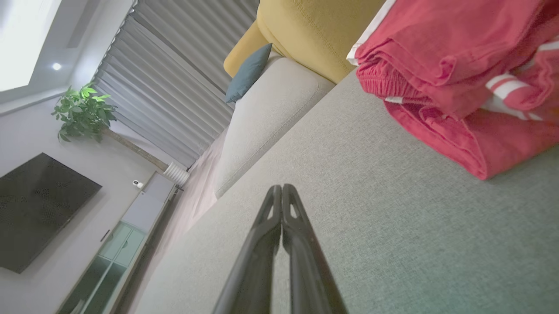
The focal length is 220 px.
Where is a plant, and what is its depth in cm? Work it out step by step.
Location: (83, 111)
Edges: (64, 141), (98, 94)
Span in pixels = √((98 − 64)² + (141 − 94)²) = 58 px
Physical span ≈ 78.0 cm
Depth = focal length × physical span / span in pixels = 220 × 78.0 / 58 = 295.9 cm
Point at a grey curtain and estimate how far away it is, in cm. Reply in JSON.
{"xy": [174, 78], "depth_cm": 346.2}
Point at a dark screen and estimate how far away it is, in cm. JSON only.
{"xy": [39, 209], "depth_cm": 200.0}
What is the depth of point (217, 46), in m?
3.305
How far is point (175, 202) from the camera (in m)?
3.230
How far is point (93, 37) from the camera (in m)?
2.965
